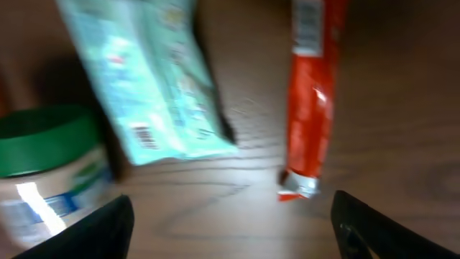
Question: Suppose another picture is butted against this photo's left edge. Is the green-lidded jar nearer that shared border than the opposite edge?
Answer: Yes.

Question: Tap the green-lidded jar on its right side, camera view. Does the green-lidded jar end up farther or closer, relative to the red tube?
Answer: Farther.

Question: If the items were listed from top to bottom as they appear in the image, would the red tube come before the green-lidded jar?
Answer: Yes.

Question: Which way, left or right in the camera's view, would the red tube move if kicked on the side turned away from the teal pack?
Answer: Left.

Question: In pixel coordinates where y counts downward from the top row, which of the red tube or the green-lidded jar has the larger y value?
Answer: The green-lidded jar.

